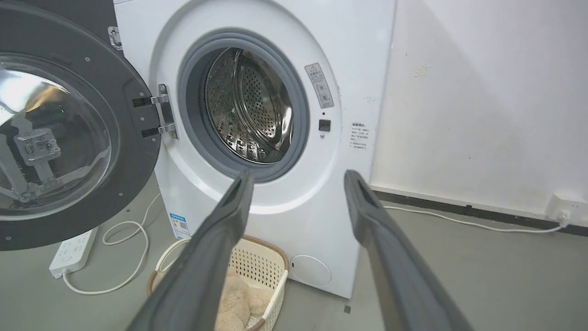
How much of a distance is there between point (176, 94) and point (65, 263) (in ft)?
2.24

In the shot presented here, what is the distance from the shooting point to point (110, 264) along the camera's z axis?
2.388 ft

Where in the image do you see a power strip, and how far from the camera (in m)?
(73,250), 0.743 m

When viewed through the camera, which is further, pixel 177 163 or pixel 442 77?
pixel 442 77

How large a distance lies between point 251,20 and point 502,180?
100.6 centimetres

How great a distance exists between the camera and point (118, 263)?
28.73 inches

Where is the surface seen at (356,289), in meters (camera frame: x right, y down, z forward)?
(0.182, 0.364, 0.643)

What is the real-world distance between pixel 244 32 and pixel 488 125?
0.85 meters

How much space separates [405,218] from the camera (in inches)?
36.05

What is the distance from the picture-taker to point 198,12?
44.7 cm

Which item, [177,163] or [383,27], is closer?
[383,27]

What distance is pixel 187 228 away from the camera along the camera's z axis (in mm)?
732

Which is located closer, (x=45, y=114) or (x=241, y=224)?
(x=241, y=224)

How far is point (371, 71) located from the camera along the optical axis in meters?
0.35

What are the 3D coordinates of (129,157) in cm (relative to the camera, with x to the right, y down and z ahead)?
(-38.8, -1.2, 53.0)

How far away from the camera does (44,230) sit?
454 millimetres

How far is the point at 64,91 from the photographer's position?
0.40 metres

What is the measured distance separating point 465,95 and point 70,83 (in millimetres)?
1065
